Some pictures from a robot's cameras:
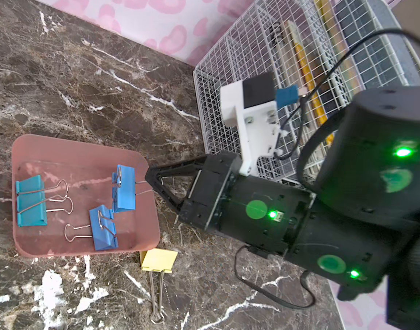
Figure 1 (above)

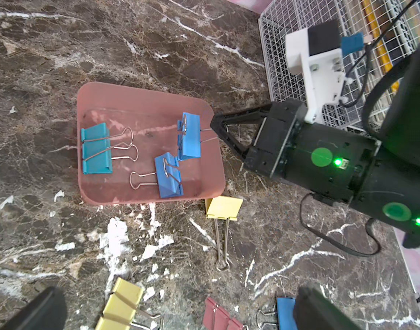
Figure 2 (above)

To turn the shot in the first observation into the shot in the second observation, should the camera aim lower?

yes

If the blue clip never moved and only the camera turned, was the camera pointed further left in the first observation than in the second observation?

no

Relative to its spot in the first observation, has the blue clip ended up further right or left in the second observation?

right

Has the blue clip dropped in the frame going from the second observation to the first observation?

yes

